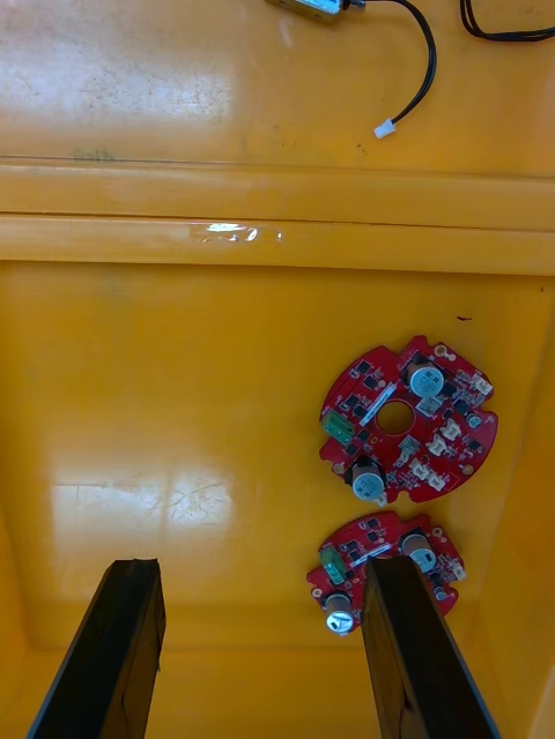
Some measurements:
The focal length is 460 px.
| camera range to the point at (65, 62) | 7.4 in. |
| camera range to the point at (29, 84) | 7.5 in. |
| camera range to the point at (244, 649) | 12.2 in. |
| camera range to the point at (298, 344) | 9.2 in. |
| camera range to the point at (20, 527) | 10.7 in. |
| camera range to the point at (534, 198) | 5.9 in. |
